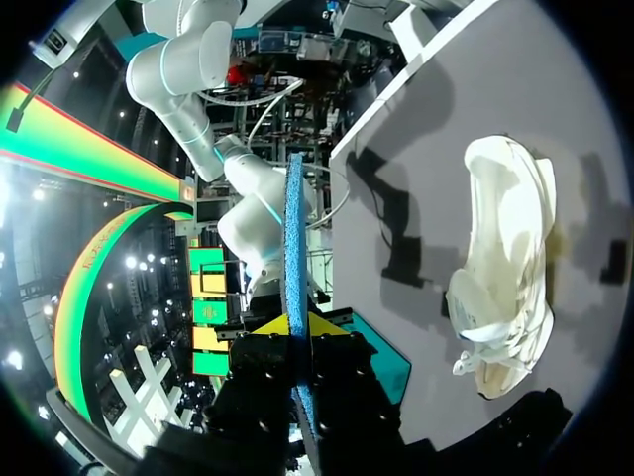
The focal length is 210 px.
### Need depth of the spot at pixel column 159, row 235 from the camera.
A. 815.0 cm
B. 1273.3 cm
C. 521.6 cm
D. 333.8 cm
C

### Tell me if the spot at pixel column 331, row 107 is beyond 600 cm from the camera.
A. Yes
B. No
B

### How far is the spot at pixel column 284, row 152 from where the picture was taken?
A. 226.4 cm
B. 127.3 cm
A

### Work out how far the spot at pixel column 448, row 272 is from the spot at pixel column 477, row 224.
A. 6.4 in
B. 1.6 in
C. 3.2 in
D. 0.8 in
A

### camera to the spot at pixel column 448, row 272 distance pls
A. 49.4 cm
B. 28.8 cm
B

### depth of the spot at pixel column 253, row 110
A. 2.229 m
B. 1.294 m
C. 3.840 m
A

